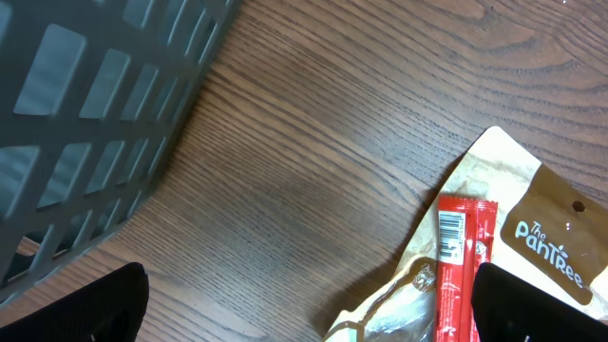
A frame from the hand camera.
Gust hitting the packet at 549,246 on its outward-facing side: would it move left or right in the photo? left
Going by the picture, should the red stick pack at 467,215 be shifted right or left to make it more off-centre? right
